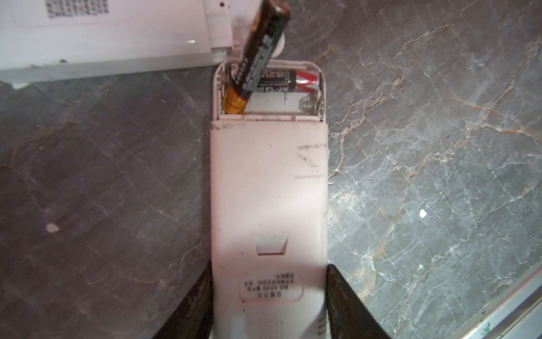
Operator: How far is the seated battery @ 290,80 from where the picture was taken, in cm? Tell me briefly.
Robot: The seated battery @ 290,80 has a depth from the camera of 9.0 cm.
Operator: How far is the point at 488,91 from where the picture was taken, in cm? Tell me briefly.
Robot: The point at 488,91 has a depth from the camera of 12.3 cm.
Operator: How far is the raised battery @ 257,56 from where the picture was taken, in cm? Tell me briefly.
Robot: The raised battery @ 257,56 has a depth from the camera of 7.1 cm.
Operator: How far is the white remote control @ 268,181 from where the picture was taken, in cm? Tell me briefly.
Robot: The white remote control @ 268,181 has a depth from the camera of 8.4 cm.
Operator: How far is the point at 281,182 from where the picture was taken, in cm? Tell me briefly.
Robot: The point at 281,182 has a depth from the camera of 8.4 cm.
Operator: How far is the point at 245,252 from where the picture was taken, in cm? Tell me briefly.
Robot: The point at 245,252 has a depth from the camera of 8.3 cm.
